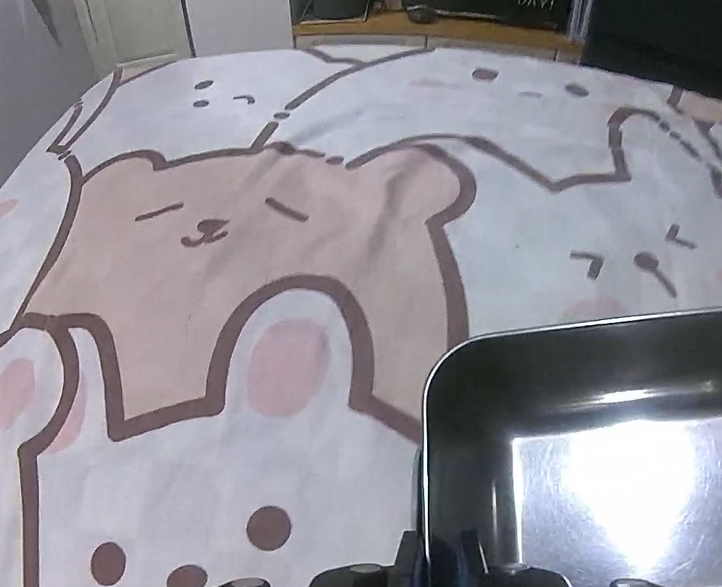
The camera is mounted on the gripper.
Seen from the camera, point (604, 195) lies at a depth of 14.6 in.
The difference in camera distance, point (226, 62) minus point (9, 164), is -8.9 in.
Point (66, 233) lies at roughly 15.2 in from the camera.
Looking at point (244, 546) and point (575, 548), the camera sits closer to point (575, 548).
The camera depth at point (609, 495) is 6.3 in.
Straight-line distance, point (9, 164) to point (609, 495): 39.1 in.
